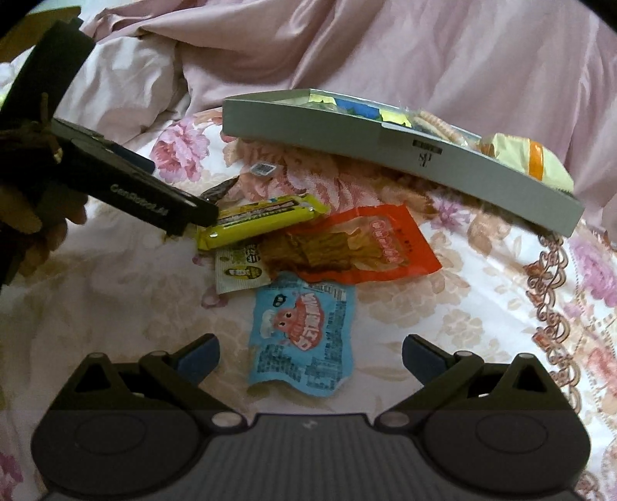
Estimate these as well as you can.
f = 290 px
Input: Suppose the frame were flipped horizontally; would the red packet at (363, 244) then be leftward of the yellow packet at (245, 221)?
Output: yes
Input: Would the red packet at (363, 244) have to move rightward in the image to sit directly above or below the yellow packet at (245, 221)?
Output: no
